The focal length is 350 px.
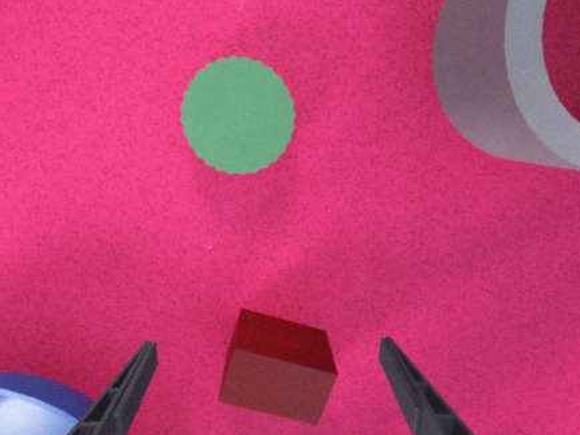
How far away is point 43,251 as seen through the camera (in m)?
0.17

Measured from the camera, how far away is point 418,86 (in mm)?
156

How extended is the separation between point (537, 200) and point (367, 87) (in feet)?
0.32

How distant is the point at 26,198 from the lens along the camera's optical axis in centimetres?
15.8

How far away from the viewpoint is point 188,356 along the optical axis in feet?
0.60

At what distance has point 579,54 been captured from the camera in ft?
0.51

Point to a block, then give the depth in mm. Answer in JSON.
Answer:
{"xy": [278, 368], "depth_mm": 150}

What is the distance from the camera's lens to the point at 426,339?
7.45 inches

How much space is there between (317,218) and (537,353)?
0.14 m

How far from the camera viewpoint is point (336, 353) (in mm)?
188

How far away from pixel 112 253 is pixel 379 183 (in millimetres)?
131

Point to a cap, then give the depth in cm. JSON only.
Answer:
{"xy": [238, 114], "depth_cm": 14.2}

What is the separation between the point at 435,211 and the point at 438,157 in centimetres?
2.5

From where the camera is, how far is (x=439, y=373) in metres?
0.20

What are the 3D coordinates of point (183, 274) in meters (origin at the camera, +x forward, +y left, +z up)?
(0.172, 0.052, -0.028)

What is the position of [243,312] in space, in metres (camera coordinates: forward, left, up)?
(0.175, 0.023, -0.047)
